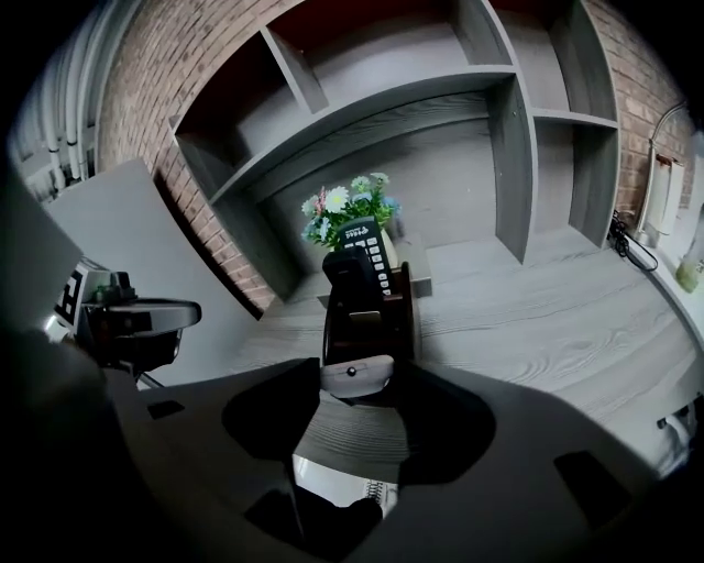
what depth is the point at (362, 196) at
254 millimeters
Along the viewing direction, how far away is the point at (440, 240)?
399 millimeters
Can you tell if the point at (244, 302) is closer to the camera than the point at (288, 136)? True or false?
False
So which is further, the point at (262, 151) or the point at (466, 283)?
The point at (466, 283)
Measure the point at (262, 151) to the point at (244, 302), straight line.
866 millimeters
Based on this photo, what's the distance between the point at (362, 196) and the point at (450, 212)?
236 millimeters
